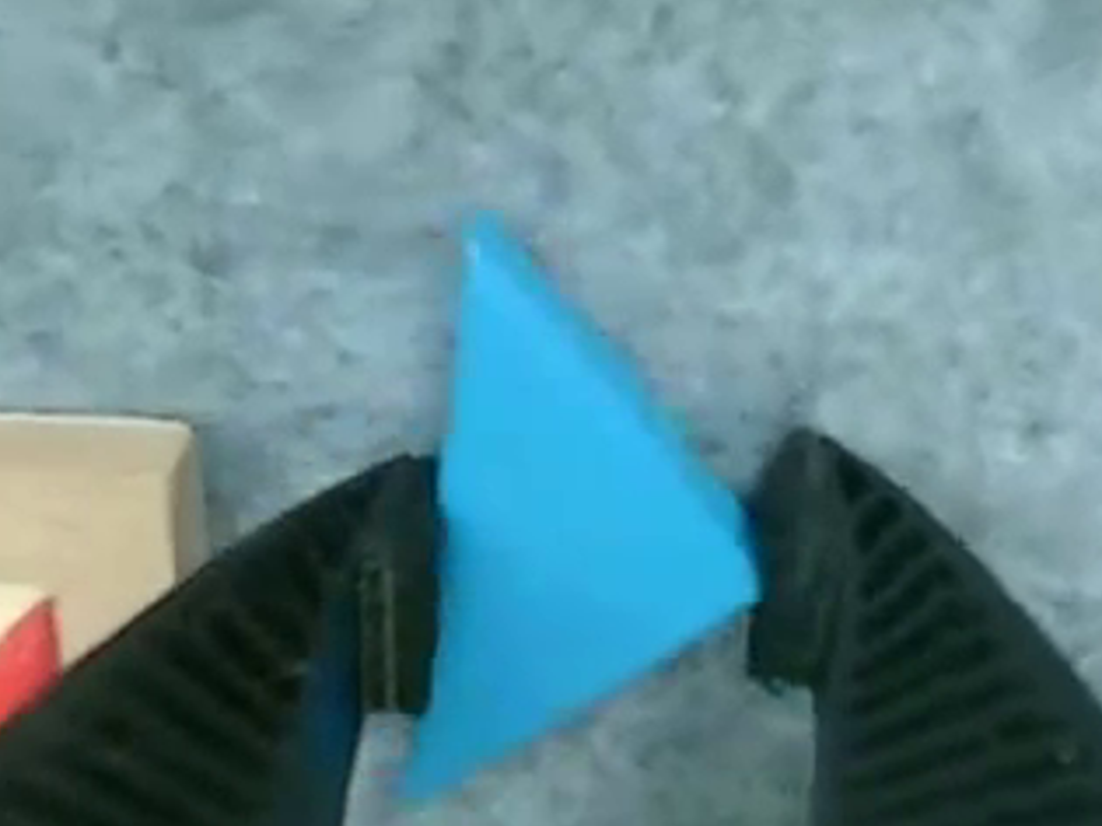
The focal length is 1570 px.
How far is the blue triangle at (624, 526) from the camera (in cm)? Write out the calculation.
Actual size ~ 2.2 cm
Edge pixels: (439, 505), (748, 541)
Apparent size = sqrt((748 - 439)**2 + (541 - 505)**2) = 311 px
Distance from the camera = focal length * actual size / apparent size = 1570 * 2.2 / 311 = 11.1 cm
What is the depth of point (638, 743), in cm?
12.6
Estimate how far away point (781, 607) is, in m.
0.107
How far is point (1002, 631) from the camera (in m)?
0.098
